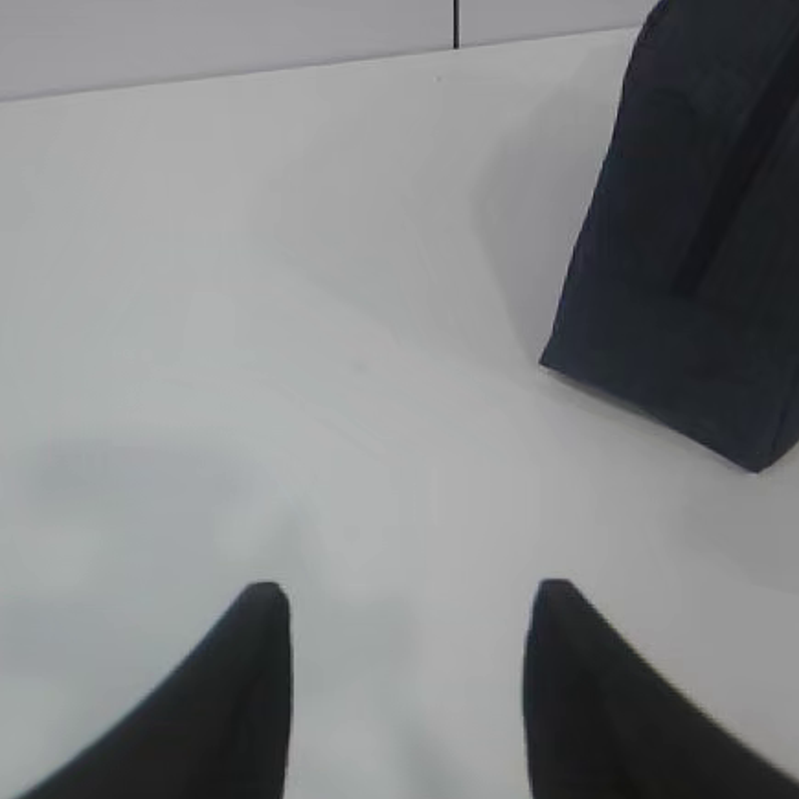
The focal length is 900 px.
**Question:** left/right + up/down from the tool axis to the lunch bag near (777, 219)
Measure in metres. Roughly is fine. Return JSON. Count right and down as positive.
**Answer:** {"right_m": 0.15, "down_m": -0.01}

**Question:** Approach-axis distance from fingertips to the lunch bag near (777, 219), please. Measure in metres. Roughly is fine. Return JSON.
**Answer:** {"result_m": 0.26}

